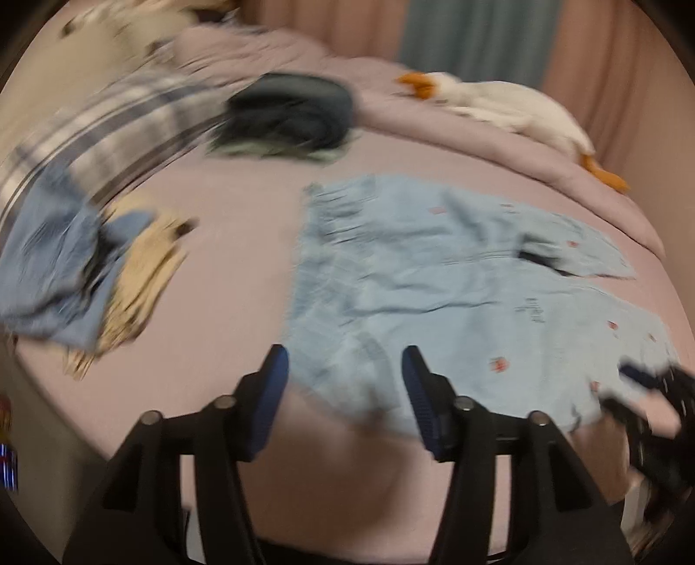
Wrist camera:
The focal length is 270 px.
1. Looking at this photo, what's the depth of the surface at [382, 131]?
46.3 centimetres
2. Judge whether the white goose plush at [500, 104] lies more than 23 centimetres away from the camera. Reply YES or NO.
YES
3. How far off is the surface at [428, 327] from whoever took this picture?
18.3 centimetres
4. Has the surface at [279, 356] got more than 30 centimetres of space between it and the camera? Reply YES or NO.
NO
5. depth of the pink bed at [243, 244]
22.0 centimetres
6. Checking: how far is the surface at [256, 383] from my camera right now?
8.4 centimetres
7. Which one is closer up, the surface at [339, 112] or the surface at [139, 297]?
The surface at [139, 297]
